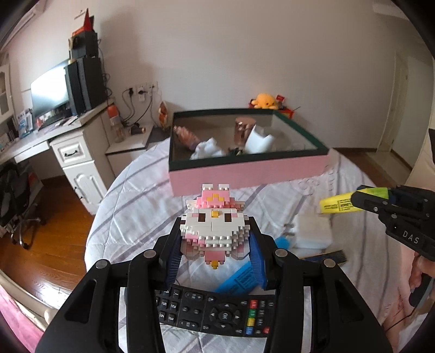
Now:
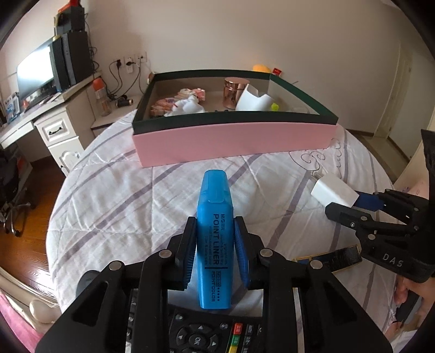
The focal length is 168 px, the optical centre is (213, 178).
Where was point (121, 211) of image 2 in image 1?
[162, 229]
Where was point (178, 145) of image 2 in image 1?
[203, 180]
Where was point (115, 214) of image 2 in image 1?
[157, 232]
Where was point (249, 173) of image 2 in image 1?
[257, 200]
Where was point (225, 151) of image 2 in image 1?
[238, 183]
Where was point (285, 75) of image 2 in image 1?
[287, 101]
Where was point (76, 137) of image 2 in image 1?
[92, 161]
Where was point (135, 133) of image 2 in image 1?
[169, 170]
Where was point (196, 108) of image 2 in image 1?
[215, 149]
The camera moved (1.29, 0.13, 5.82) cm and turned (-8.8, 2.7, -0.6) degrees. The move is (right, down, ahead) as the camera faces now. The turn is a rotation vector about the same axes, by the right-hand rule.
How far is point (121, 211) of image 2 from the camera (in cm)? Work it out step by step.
Same point in image 1: (162, 229)
Lens distortion: too large to triangulate
Depth by eye ~ 13.9 cm
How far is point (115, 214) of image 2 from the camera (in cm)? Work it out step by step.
Same point in image 1: (157, 232)
Lens distortion: too large to triangulate
Depth by eye ~ 13.6 cm
